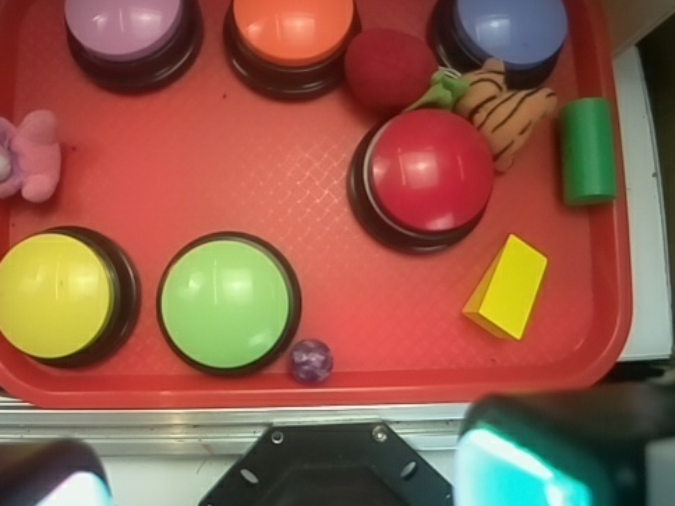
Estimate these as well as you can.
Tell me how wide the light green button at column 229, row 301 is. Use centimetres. 8.2 centimetres
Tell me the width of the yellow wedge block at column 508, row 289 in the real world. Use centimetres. 3.4 centimetres
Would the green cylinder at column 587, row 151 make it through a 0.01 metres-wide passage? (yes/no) no
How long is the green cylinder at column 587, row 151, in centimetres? 6.6 centimetres
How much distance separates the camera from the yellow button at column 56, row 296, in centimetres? 25.8 centimetres
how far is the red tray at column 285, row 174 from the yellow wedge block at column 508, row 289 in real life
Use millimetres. 154 millimetres
